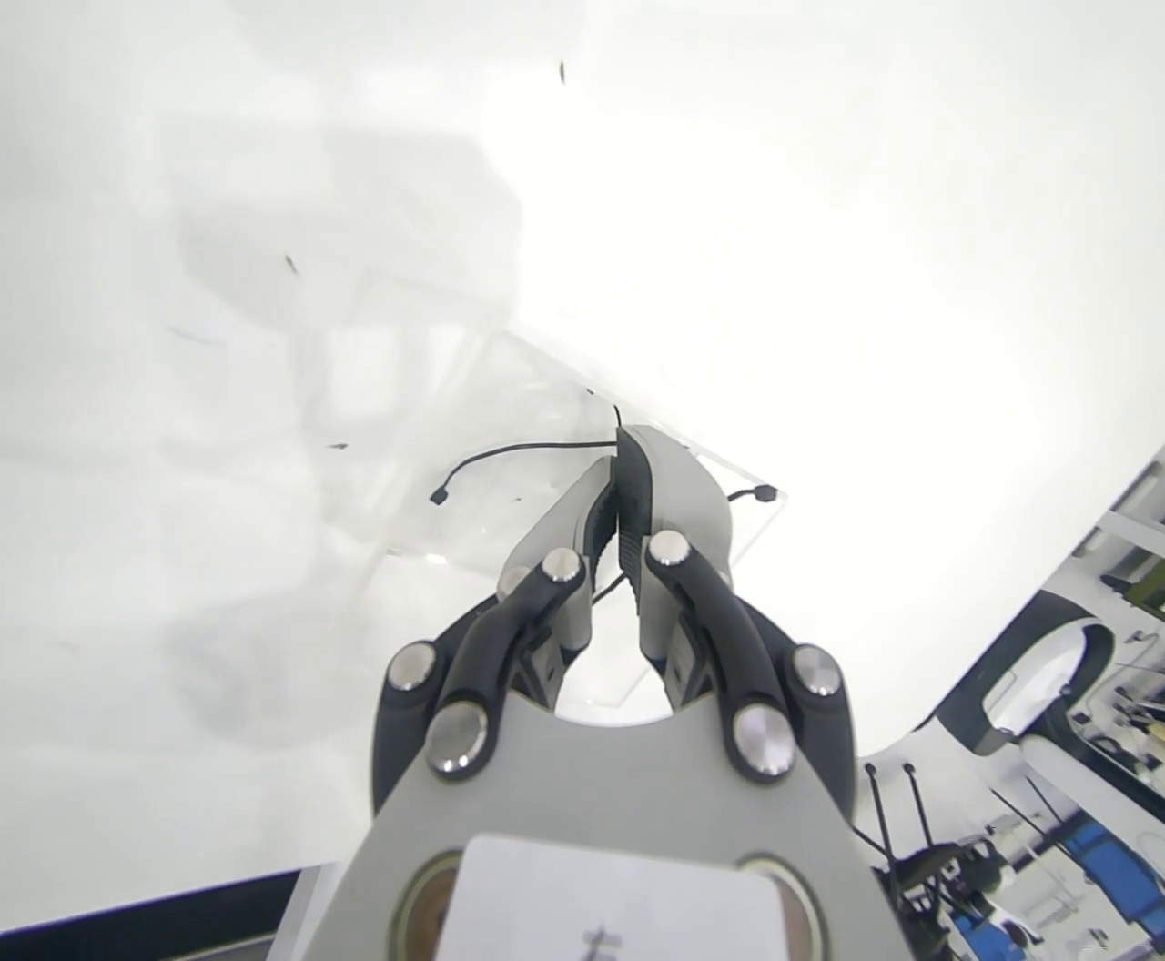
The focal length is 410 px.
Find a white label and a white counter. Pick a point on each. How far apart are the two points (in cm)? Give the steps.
White label: at (620, 898), depth ~ 4.8 cm
White counter: at (227, 592), depth ~ 12.4 cm
Offset across the image ~ 12.0 cm
Depth offset = 12.4 - 4.8 = 7.6 cm
Straight-line distance = sqrt(offset across the image**2 + depth offset**2) = sqrt(12.0**2 + 7.6**2) = 14.2 cm
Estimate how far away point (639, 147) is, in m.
0.106
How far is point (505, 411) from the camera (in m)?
0.126
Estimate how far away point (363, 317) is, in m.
0.104
